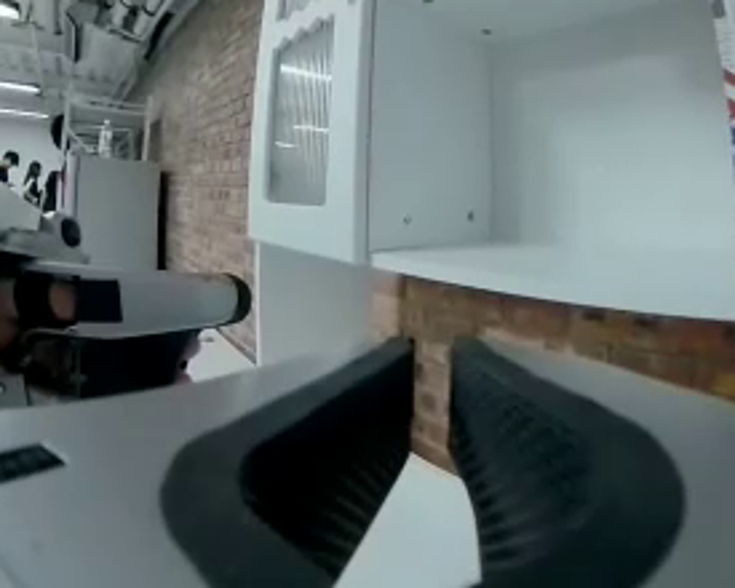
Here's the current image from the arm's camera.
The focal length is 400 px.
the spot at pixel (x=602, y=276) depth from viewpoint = 29.3 centimetres
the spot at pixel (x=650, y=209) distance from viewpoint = 40.5 centimetres
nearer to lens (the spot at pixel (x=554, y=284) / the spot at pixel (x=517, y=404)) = The spot at pixel (x=517, y=404)
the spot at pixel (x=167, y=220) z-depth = 243.6 centimetres
